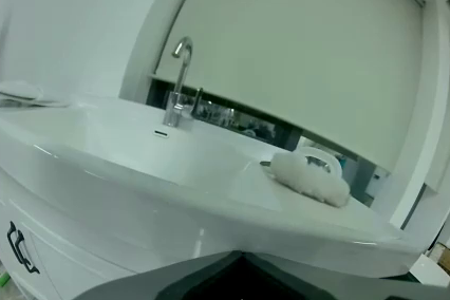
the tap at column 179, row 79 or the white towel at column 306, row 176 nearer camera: The white towel
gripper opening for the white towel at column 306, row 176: 7 centimetres
